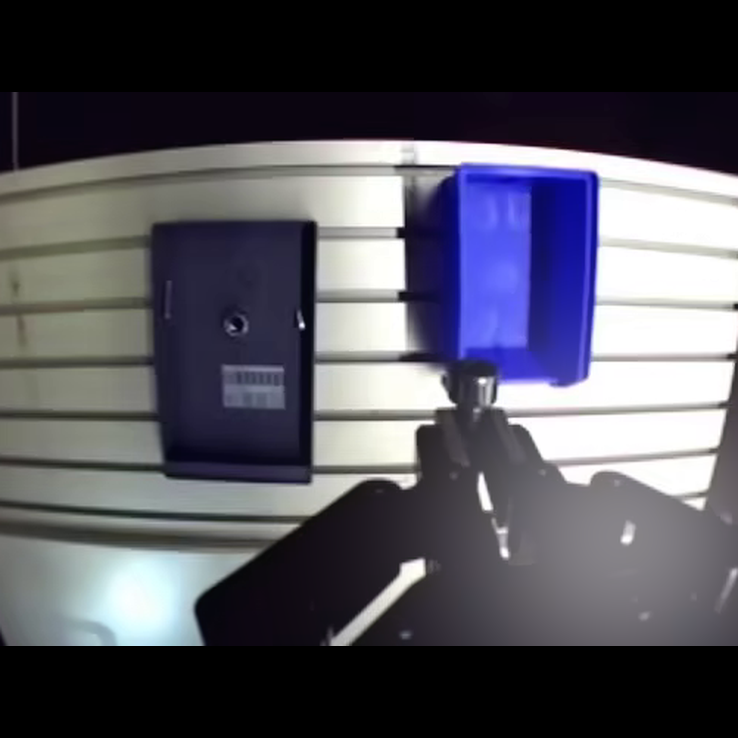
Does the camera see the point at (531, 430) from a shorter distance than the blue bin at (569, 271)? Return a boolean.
false
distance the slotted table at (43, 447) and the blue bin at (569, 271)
485 mm
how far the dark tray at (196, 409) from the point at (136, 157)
214 mm
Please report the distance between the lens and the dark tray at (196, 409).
456 mm
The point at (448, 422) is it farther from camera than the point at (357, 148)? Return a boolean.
false
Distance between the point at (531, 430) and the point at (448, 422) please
341 mm
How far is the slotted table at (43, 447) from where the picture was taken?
466 mm
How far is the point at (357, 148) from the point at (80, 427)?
339 mm
